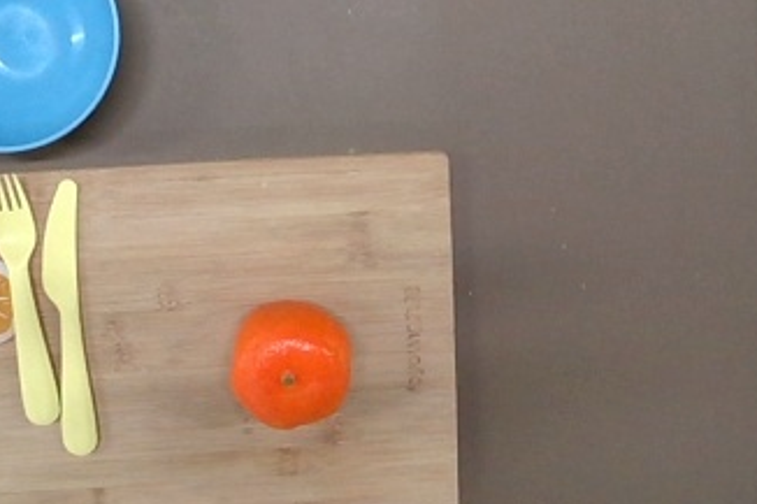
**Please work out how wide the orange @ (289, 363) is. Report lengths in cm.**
It measures about 7 cm.

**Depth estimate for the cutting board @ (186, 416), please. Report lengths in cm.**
About 57 cm from the camera.

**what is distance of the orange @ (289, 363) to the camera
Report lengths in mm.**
Its depth is about 509 mm.

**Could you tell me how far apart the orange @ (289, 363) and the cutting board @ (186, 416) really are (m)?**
Best guess: 0.10 m.

